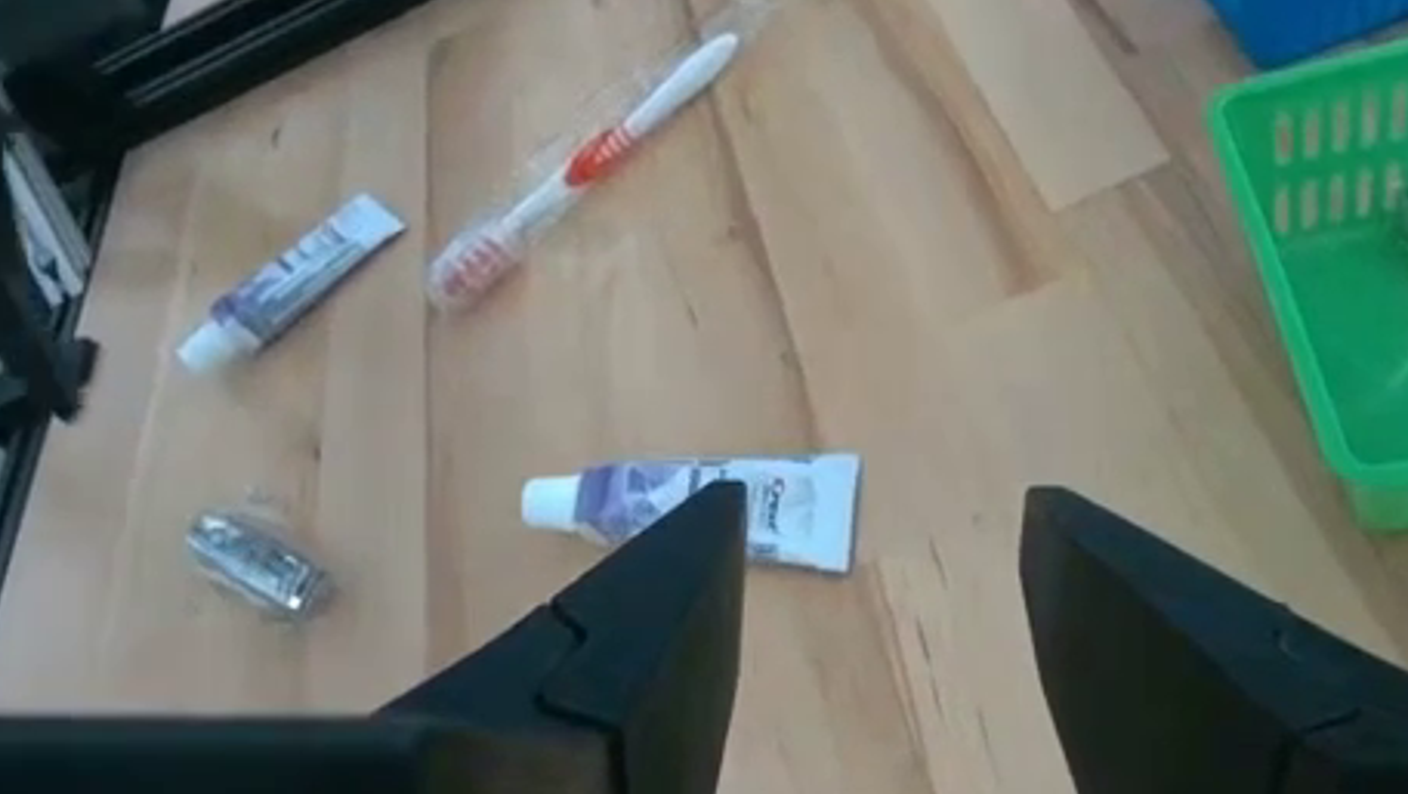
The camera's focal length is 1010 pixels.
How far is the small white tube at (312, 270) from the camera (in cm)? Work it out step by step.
Real size ≈ 10.1 cm
Edge pixels: (187, 364), (390, 212)
Size in pixels = √((390 − 187)² + (364 − 212)²) = 254 px
Depth = focal length × real size / size in pixels = 1010 × 10.1 / 254 = 40.2 cm
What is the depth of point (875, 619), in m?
0.267
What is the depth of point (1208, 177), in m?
0.309
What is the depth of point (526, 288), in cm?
38.5
